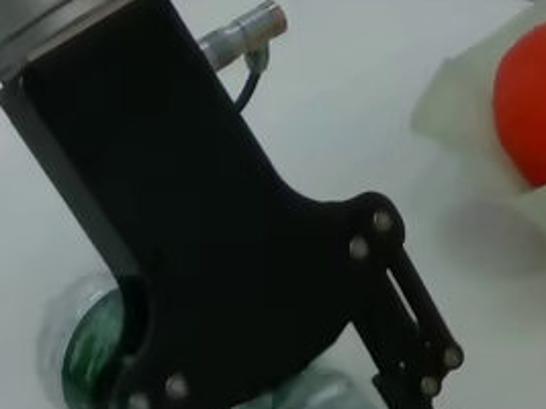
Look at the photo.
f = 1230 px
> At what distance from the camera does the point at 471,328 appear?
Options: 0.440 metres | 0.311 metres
0.440 metres
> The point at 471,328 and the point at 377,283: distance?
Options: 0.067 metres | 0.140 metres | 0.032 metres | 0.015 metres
0.140 metres
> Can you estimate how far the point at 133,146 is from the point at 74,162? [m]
0.014 metres.
